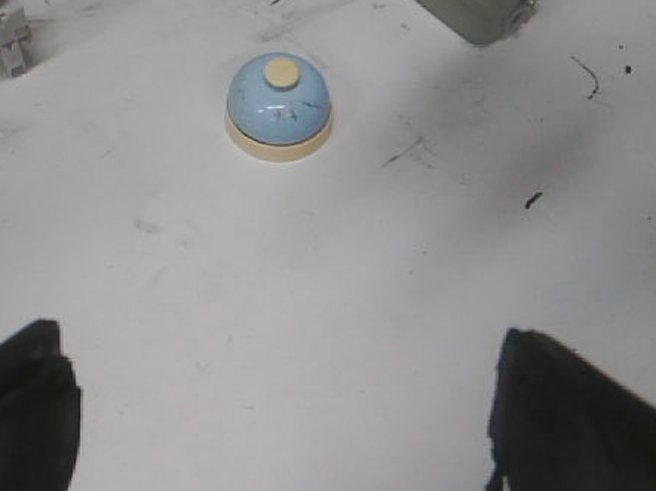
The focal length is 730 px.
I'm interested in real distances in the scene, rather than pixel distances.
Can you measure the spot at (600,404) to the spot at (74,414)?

7.1 centimeters.

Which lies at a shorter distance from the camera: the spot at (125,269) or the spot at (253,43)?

The spot at (125,269).

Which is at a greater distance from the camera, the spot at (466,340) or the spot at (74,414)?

The spot at (466,340).

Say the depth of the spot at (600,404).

8.9 centimeters.

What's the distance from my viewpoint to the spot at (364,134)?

43.5 centimeters.

